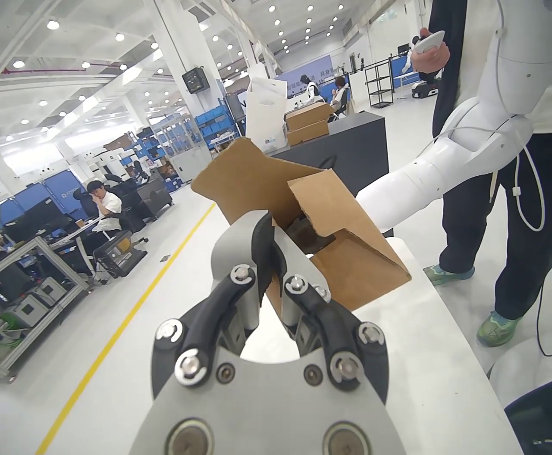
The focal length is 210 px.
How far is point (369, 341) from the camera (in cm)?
6.7
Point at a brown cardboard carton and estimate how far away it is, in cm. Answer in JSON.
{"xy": [319, 128], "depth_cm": 102.2}
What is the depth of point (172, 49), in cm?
477.2
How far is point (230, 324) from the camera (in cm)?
8.0
